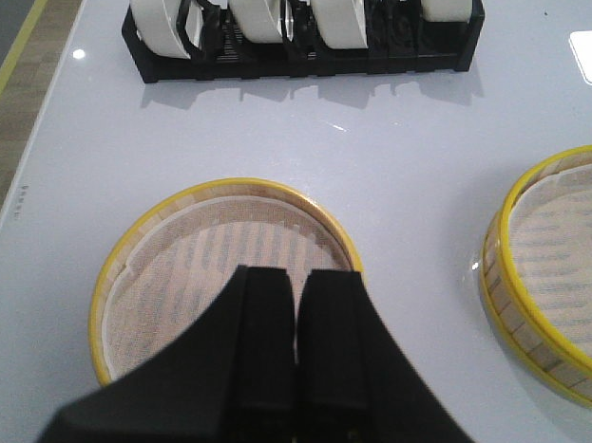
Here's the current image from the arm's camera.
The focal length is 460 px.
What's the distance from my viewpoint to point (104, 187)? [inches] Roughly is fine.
20 inches
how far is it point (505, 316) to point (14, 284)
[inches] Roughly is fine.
18 inches
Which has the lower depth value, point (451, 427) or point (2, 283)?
Point (451, 427)
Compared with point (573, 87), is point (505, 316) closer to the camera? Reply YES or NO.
YES
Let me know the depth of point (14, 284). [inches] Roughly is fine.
18 inches
